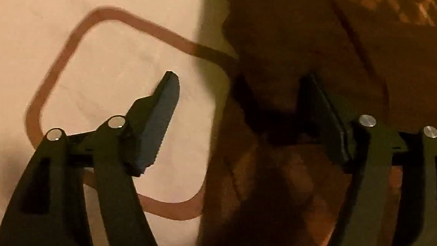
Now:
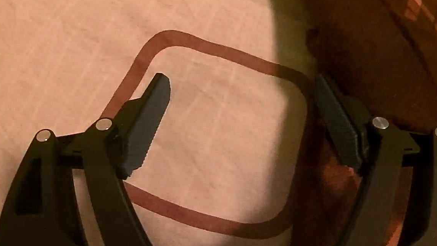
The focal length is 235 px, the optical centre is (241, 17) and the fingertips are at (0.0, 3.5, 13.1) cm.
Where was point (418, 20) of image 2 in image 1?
[378, 7]
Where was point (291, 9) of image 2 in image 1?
out of view
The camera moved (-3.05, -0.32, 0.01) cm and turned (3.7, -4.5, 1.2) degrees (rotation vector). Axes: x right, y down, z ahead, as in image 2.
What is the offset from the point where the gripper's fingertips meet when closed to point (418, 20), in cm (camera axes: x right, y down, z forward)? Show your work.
Match in image 1: (378, 7)
Lens distortion: too large to triangulate
Depth ≈ 18.8 cm
Right of the camera ≈ 17.9 cm
Down from the camera ≈ 0.3 cm
From the fingertips = (right, down, depth) - fingertips = (17.9, 0.3, 18.8) - (0.0, 3.5, 13.1) = (17.9, -3.2, 5.7) cm
Would closing now pinch that exact spot? no
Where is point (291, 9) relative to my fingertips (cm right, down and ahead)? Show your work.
Match in image 1: out of view, so can't triangulate
Depth ≈ 16.1 cm
Right of the camera = (x - centre x) · depth / focal length = (291 - 241) · 16.1 / 235 = 3.4 cm
Down from the camera = (y - centre y) · depth / focal length = (9 - 17) · 16.1 / 235 = -0.5 cm
From the fingertips = (right, down, depth) - fingertips = (3.4, -0.5, 16.1) - (0.0, 3.5, 13.1) = (3.4, -4.0, 3.0) cm
Would closing now pinch that exact spot? no
